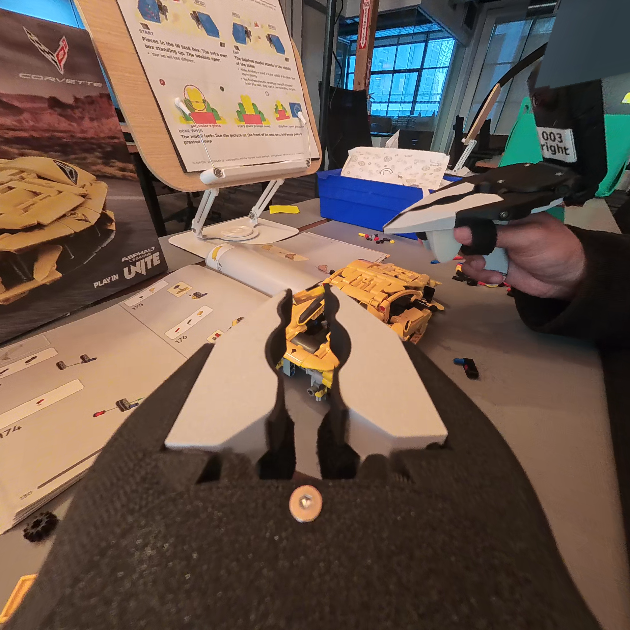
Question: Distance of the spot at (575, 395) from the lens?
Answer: It's roughly 249 millimeters from the lens.

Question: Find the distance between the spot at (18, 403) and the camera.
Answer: Its depth is about 214 millimeters.

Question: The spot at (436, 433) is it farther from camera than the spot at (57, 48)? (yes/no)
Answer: no

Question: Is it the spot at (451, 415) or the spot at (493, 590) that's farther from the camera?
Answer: Farther: the spot at (451, 415)

